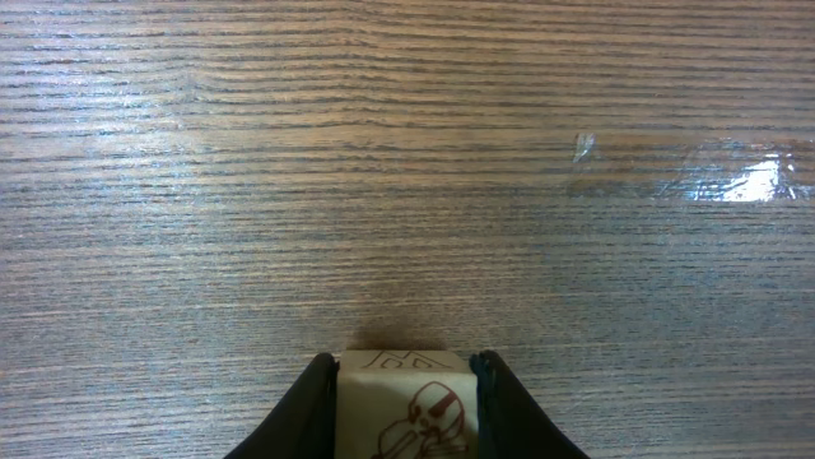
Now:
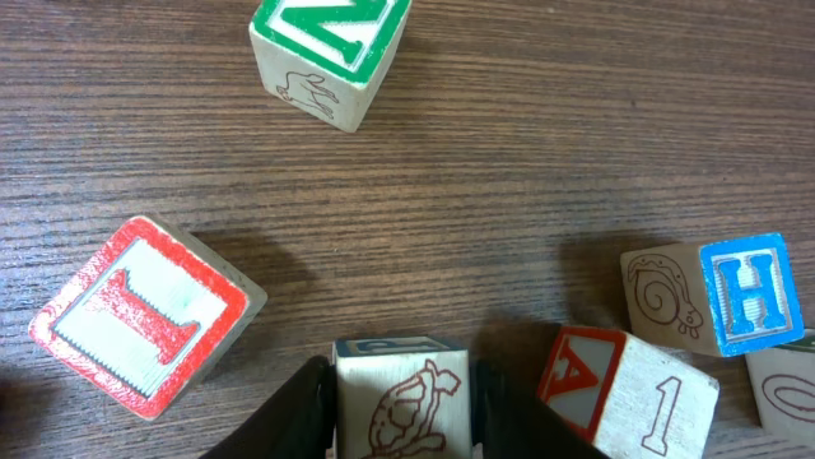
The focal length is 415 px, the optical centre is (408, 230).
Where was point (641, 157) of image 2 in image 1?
out of view
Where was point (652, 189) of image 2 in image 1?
out of view
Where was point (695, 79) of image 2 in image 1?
out of view
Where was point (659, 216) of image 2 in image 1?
out of view
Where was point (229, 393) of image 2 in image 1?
out of view
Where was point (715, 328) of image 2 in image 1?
out of view
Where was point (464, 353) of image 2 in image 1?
moved
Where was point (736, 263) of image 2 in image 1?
out of view
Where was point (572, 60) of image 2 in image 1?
out of view
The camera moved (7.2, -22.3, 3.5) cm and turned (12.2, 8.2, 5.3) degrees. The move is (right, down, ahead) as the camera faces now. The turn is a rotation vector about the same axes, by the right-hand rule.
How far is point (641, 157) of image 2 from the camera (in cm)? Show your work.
Same point in image 1: out of view, so can't triangulate
Depth: about 15.4 cm
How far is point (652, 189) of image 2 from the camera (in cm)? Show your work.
Same point in image 1: out of view, so can't triangulate
Depth: about 15.3 cm
